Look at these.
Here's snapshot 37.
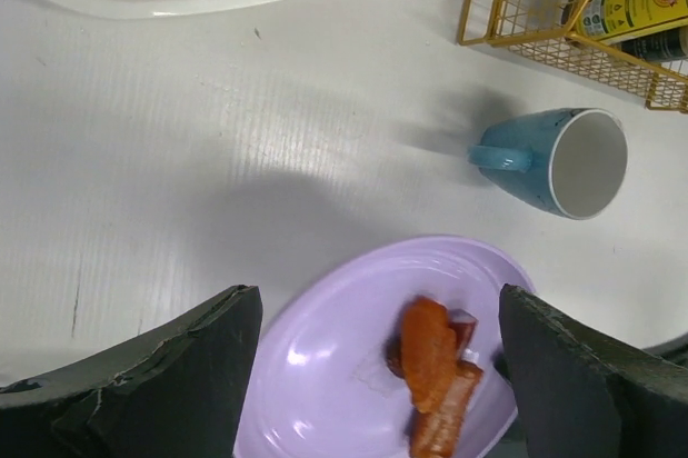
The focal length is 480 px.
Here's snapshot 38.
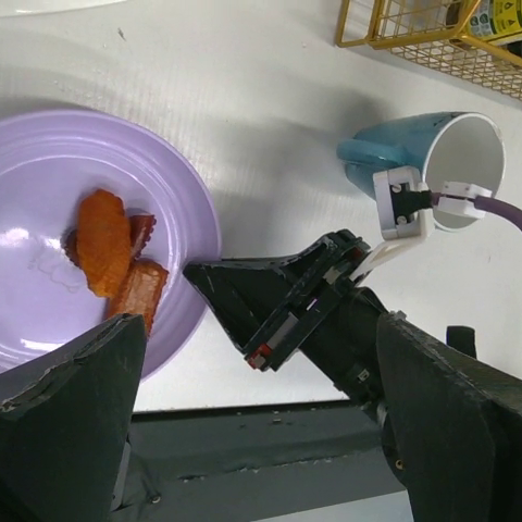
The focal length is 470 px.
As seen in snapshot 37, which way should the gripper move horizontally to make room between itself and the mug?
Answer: Left
